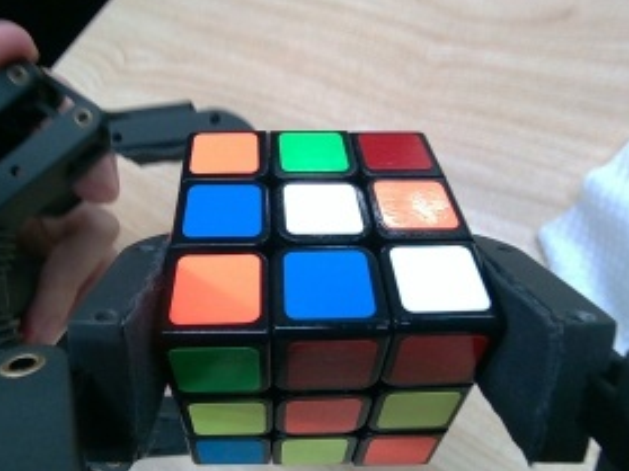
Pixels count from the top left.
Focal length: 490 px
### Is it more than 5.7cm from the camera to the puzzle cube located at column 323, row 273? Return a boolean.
true

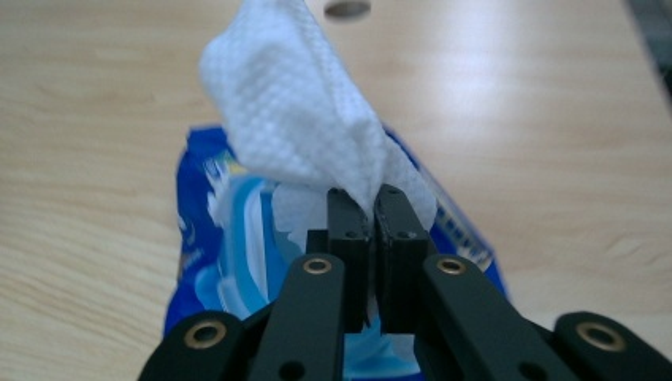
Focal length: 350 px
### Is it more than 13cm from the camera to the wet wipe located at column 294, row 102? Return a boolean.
false

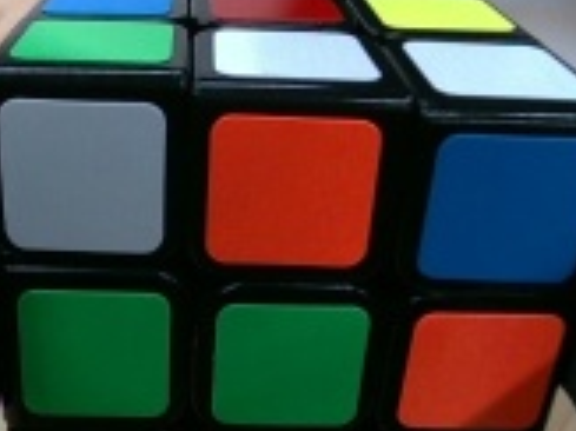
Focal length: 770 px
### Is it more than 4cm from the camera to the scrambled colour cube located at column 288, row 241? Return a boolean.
true

